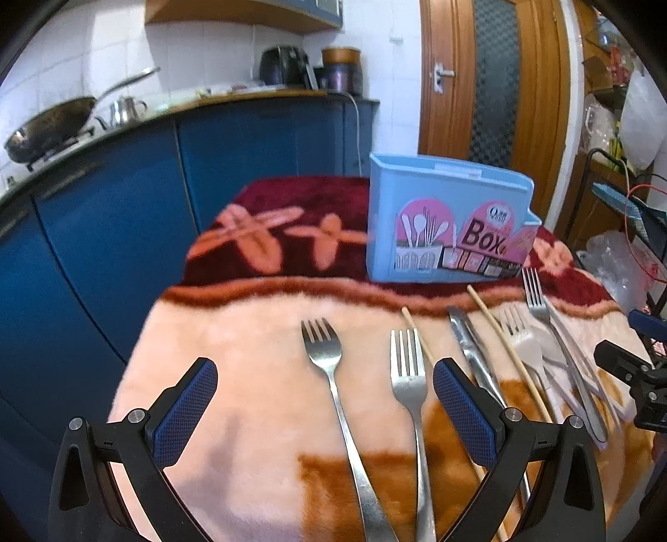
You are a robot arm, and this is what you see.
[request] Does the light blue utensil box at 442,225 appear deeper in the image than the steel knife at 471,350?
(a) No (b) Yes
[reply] (b)
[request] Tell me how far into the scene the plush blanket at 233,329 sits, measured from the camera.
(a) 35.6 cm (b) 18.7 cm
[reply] (b)
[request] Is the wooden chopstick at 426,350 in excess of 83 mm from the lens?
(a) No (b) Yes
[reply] (b)
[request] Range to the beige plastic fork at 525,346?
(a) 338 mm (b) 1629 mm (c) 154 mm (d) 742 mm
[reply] (c)
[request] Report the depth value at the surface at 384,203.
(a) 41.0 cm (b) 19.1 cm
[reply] (b)
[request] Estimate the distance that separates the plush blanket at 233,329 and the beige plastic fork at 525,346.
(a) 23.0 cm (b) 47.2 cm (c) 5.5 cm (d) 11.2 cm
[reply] (a)
